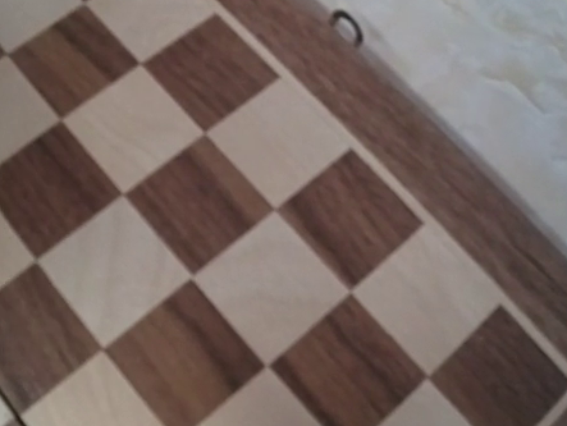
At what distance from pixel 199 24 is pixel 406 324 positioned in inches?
4.31

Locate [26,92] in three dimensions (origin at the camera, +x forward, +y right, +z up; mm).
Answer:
(185, -77, 36)

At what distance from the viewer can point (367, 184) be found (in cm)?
18.6

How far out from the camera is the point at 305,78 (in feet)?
0.642

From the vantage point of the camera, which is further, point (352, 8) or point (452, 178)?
point (352, 8)

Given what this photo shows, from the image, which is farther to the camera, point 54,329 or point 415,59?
point 415,59

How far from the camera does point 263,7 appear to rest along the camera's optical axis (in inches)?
7.99

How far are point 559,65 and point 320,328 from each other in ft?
0.474

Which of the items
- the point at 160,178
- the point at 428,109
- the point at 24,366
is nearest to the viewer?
the point at 24,366

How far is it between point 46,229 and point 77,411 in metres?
0.050

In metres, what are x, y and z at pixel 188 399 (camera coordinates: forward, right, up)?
(0.162, -0.024, -0.048)

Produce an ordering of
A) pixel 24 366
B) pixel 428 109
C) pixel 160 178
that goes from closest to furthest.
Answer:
pixel 24 366 → pixel 160 178 → pixel 428 109

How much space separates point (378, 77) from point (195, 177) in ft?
0.213

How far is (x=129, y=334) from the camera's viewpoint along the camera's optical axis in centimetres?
16.5

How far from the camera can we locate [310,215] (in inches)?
7.14

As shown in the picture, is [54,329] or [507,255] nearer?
[54,329]

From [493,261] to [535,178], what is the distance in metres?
0.054

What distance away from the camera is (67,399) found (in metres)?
0.158

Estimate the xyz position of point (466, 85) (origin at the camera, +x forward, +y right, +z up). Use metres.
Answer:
(0.230, 0.066, 0.046)

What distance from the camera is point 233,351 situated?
0.547 ft

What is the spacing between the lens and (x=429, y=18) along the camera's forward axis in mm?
238

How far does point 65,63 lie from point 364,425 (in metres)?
0.135

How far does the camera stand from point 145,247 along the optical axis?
17.3cm
